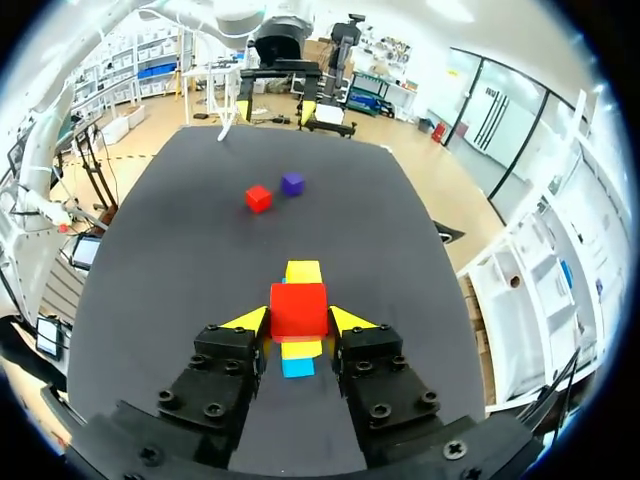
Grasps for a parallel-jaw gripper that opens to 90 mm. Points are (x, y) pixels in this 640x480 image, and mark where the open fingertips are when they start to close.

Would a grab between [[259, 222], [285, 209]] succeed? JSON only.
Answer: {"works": false, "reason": "misses"}

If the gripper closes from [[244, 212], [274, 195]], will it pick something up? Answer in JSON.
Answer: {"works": true}

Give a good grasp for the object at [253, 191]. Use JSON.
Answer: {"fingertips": [[234, 203], [282, 202]]}

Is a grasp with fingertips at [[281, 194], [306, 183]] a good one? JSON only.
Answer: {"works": true}

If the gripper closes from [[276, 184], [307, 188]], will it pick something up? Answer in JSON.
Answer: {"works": true}

